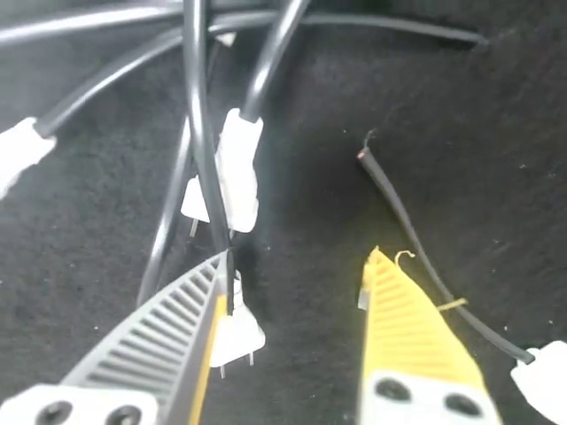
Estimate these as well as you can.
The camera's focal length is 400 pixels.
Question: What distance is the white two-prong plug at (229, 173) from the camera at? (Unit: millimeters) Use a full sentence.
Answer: From where the picture was taken, the white two-prong plug at (229, 173) is about 117mm away.

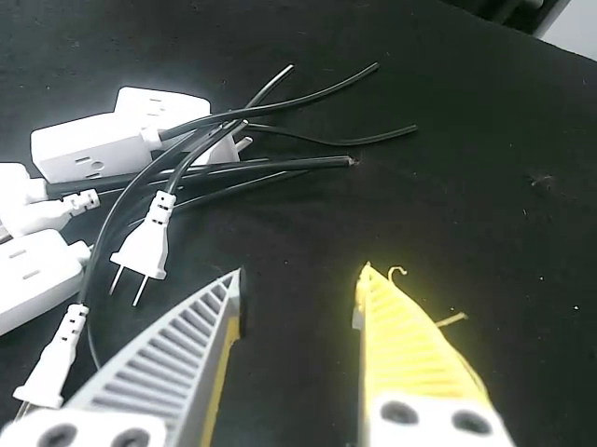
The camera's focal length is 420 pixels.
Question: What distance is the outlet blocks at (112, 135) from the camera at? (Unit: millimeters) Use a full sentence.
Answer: From where the picture was taken, the outlet blocks at (112, 135) is about 205mm away.

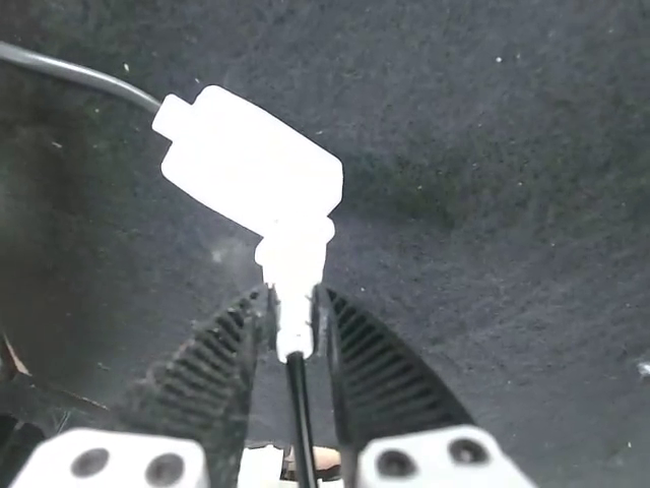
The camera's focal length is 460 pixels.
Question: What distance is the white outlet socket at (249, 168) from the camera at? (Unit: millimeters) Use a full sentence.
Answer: From where the picture was taken, the white outlet socket at (249, 168) is about 133mm away.

